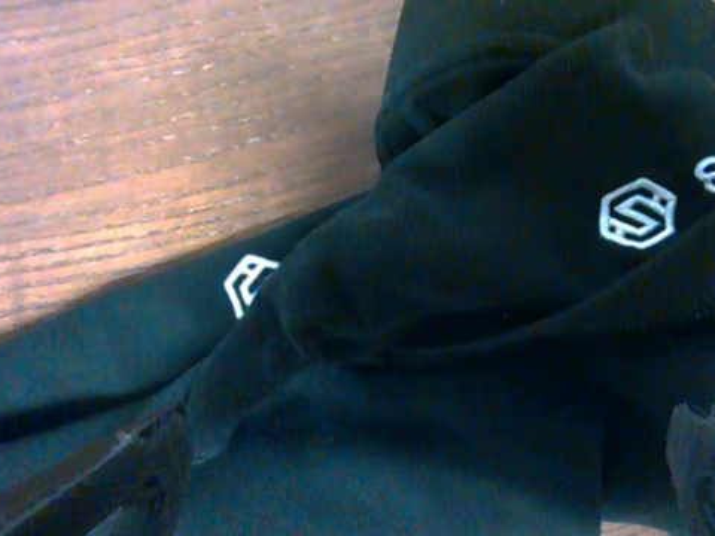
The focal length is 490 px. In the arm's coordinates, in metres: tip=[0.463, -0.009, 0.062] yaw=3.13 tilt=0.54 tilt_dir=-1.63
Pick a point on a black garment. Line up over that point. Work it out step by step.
Black garment: pixel (461, 359)
Where the gripper would land: (419, 394)
Error right in the image: about 0.014 m
Error up in the image: about 0.011 m
Image right, in the arm's axes = (cos(yaw), sin(yaw)) = (cos(3.13), sin(3.13)) = (-1.000, 0.012)
Image up, in the arm's axes = (-sin(yaw), cos(yaw)) = (-0.012, -1.000)
Move = error right * image right + error up * image up = 0.014 * (-1.000, 0.012) + 0.011 * (-0.012, -1.000) = (-0.014, -0.011) m
New position = tip + move = (0.463, -0.009) + (-0.014, -0.011) = (0.449, -0.020) m
Length of the move = sqrt((-0.014)^2 + (-0.011)^2) = 0.018 m
Already lined up (within 0.02 m)? 0.018 < 0.02, so yes
